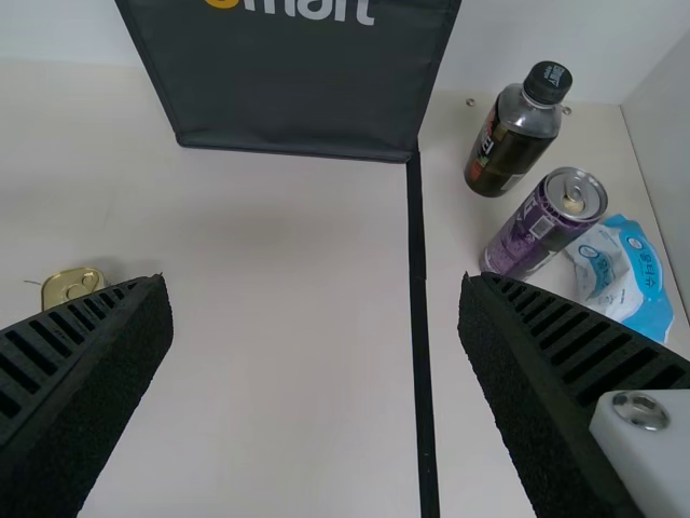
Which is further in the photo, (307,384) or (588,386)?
(307,384)

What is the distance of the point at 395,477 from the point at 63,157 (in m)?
0.521

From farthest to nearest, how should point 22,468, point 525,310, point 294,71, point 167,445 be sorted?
point 294,71
point 167,445
point 525,310
point 22,468

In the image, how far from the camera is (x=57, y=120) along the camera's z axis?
20.88 inches

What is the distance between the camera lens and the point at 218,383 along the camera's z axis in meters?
0.412

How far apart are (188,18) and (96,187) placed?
233 mm

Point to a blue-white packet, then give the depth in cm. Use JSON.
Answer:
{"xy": [619, 274], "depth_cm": 42.7}

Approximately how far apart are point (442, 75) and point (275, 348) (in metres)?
0.432

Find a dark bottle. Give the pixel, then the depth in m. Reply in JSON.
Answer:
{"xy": [515, 134], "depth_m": 0.430}

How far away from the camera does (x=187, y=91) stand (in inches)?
17.82

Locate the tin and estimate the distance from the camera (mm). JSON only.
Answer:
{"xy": [71, 286], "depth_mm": 397}

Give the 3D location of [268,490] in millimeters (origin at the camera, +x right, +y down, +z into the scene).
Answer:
(-69, 207, 376)

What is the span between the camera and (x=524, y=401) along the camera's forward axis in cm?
7.7

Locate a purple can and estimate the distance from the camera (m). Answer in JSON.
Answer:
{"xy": [538, 227], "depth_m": 0.369}

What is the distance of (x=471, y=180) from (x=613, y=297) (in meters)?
0.203

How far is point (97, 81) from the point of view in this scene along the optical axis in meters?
0.562

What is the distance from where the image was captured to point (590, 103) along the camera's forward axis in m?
0.613

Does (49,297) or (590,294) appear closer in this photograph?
(49,297)

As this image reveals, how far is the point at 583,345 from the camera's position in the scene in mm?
82

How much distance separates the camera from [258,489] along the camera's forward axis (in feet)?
1.234

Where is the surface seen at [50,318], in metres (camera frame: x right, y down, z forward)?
(-0.062, 0.013, 0.088)
